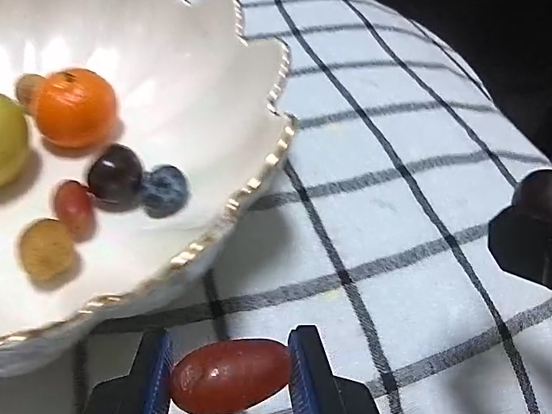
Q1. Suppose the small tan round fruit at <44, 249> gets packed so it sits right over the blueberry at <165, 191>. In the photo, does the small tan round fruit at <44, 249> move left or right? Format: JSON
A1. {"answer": "right"}

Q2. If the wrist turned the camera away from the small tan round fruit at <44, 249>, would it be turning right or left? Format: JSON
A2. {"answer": "right"}

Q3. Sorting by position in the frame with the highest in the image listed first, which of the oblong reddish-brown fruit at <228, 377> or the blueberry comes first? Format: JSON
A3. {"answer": "the blueberry"}

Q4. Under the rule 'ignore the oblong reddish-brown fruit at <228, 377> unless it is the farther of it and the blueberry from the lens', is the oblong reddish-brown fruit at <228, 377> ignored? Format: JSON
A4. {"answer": "yes"}

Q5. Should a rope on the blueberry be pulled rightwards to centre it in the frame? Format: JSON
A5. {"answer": "yes"}

